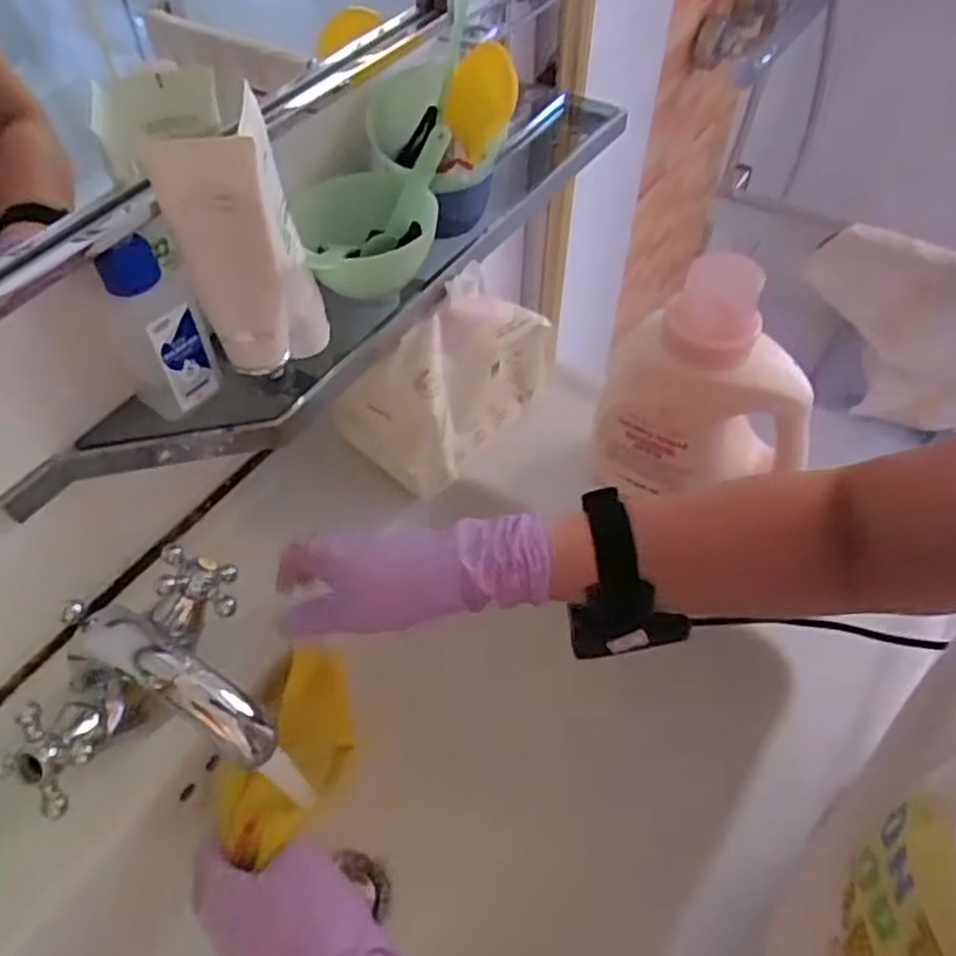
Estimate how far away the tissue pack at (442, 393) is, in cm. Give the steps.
Edge pixels: (525, 307), (375, 465)
Actual span ≈ 17.4 cm
Apparent span = sqrt((525 - 375)^2 + (465 - 307)^2) = 218 px
Focal length ≈ 770 px
Depth = focal length * actual span / apparent span = 770 * 17.4 / 218 = 61.5 cm
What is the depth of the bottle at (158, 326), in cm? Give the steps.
Edge pixels: (120, 239), (192, 410)
Actual span ≈ 11.0 cm
Apparent span = sqrt((192 - 120)^2 + (410 - 239)^2) = 186 px
Depth = focal length * actual span / apparent span = 770 * 11.0 / 186 = 45.5 cm
